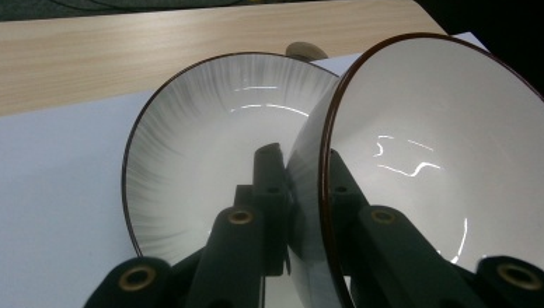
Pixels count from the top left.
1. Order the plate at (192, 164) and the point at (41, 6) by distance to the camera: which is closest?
The plate at (192, 164)
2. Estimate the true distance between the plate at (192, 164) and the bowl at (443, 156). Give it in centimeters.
12.9 cm
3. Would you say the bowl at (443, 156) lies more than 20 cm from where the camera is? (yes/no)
No
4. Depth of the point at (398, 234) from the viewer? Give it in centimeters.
6.3 cm
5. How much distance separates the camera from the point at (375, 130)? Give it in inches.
4.8 in
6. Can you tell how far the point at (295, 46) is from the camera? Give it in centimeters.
30.5 cm
